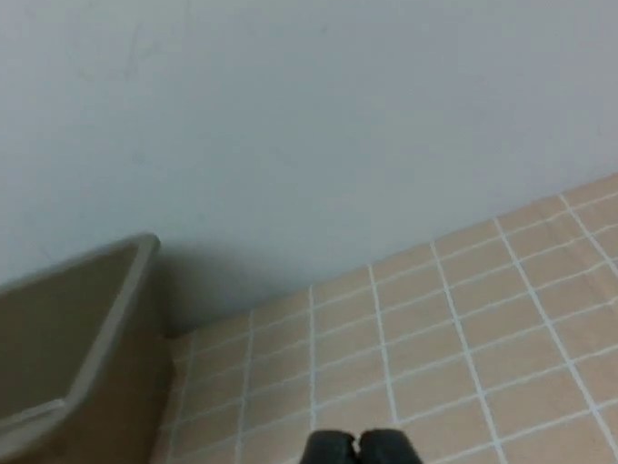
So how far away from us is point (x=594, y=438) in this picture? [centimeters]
Depth: 36.3 centimeters.
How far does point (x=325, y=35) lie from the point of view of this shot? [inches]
The camera is 21.5 inches from point (x=325, y=35).
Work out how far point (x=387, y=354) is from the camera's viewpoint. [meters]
0.495 meters, roughly.
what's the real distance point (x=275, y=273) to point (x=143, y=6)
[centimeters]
That's roughly 20.9 centimeters.
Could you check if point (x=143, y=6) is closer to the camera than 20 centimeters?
No
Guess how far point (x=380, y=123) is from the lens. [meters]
Maybe 0.571 meters.
